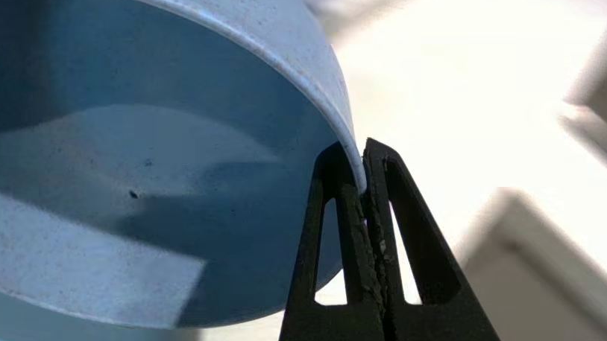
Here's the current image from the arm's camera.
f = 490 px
how far apart the spot at pixel [21, 149] and the spot at pixel [29, 112]
Use centimetres. Reply in plain English.
Answer: A straight line from the spot at pixel [21, 149] to the spot at pixel [29, 112] would be 1.2 cm long.
How far away does the spot at pixel [21, 149] sit from the point where this was shot? Use centimetres. Reply in plain English.
Answer: The distance from the camera to the spot at pixel [21, 149] is 15.8 cm.
What's the distance from my viewpoint to the spot at pixel [246, 263]? Use centimetres. Reply in plain English.
Answer: The z-distance from the camera to the spot at pixel [246, 263] is 17.2 cm.
Tell me the distance from the viewpoint to the spot at pixel [29, 112]. Use centimetres. Reply in plain English.
Answer: From the viewpoint of this photo, the spot at pixel [29, 112] is 15.7 cm away.
how far away is the spot at pixel [241, 217] from the camera in this shot
Use centimetres. Reply in plain English.
Answer: The spot at pixel [241, 217] appears at a camera distance of 18.1 cm.
What's the camera depth reading for the spot at pixel [227, 141]? Use centimetres. Reply in plain English.
Answer: The distance between the camera and the spot at pixel [227, 141] comes out to 18.0 cm.
